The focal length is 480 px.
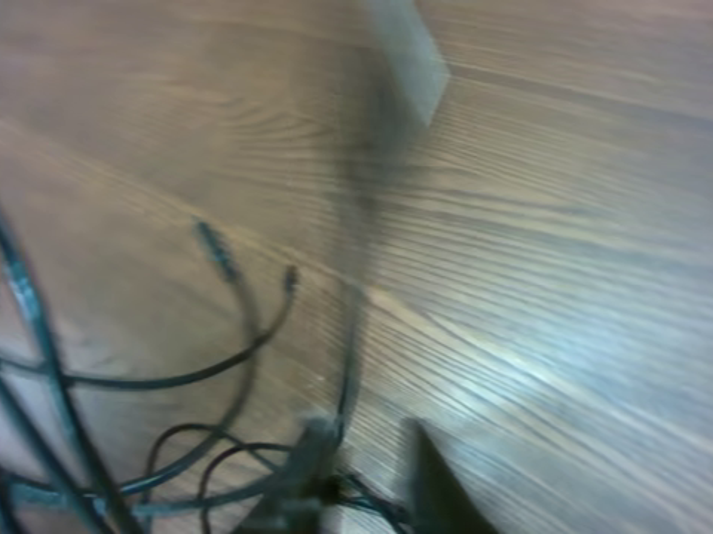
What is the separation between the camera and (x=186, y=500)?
402mm

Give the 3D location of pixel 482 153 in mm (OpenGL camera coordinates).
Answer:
(104, 94, -394)

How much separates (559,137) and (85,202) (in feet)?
1.619

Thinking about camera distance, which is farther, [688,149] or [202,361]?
[202,361]

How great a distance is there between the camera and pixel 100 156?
1.827 ft

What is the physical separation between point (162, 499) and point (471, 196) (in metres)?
0.360

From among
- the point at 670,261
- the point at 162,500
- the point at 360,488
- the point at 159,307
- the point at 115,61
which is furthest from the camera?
the point at 115,61

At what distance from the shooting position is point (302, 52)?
0.494 meters

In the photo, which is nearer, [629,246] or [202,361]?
[629,246]

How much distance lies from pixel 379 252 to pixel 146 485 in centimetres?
28.3

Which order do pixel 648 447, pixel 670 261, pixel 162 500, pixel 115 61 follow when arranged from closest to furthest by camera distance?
pixel 648 447, pixel 670 261, pixel 162 500, pixel 115 61

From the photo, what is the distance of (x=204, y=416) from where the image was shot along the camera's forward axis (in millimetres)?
418

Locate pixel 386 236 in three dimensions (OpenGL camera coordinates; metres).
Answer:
(0.026, 0.026, -0.403)

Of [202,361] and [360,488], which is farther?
[202,361]

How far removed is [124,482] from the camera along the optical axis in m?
0.428

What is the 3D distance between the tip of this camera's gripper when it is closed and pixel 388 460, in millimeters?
281

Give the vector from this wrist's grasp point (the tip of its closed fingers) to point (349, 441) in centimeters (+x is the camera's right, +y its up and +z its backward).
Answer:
(-0.9, -9.9, -27.3)

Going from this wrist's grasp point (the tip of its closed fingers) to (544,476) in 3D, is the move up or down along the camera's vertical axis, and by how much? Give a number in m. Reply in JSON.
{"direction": "down", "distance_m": 0.106}

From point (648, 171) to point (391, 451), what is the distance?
0.920 ft

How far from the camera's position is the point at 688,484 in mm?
286

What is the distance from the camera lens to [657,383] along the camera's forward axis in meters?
0.306

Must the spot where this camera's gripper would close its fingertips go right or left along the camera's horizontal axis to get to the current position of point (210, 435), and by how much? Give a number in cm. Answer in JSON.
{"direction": "left", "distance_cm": 12.7}

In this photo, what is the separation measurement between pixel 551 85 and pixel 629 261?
16.0 cm

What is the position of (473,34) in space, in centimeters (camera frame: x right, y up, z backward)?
(10.6, 21.0, -42.8)

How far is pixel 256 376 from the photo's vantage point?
0.411m

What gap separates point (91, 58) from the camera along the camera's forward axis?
0.616 m

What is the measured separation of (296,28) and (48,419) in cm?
46.4
